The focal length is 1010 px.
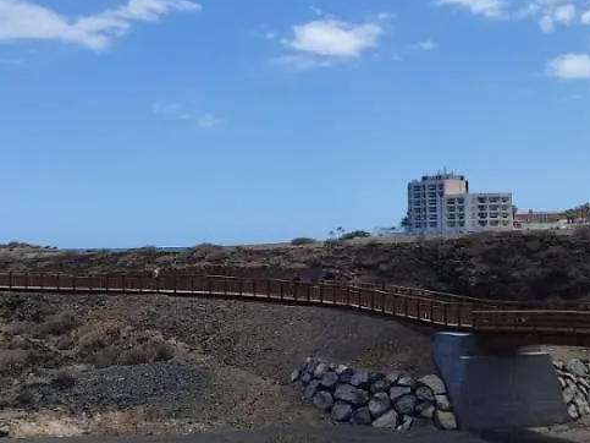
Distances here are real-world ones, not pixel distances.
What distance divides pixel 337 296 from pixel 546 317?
9797 mm

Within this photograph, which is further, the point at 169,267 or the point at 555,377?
the point at 169,267

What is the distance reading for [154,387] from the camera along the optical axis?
34490 millimetres

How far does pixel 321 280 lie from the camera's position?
51.8 m

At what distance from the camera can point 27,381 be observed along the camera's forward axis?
3612 centimetres

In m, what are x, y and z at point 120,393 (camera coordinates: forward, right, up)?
(34.21, -5.93, -5.84)

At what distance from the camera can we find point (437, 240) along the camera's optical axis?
6577 cm

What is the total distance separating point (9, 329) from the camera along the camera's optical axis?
42.3 m

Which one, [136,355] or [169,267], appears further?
[169,267]

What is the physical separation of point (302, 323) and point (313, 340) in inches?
67.0

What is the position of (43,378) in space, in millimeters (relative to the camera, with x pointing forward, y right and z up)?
(36327, -9093, -5685)

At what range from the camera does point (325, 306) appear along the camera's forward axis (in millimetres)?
40563

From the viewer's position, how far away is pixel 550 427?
33946mm

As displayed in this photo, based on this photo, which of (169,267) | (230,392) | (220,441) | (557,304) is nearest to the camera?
(220,441)

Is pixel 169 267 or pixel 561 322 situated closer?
pixel 561 322

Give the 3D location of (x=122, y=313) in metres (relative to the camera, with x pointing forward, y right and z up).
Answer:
(42.84, -7.33, -3.94)

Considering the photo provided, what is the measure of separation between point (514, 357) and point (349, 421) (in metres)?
6.25

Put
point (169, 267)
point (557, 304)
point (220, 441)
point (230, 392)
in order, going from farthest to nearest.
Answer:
point (169, 267)
point (557, 304)
point (230, 392)
point (220, 441)

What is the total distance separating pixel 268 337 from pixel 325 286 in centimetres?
367

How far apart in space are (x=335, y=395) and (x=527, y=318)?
22.7 ft

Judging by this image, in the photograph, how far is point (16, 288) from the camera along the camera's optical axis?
4740 centimetres

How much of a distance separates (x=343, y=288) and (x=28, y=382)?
12.9m

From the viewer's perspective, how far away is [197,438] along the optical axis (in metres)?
29.7
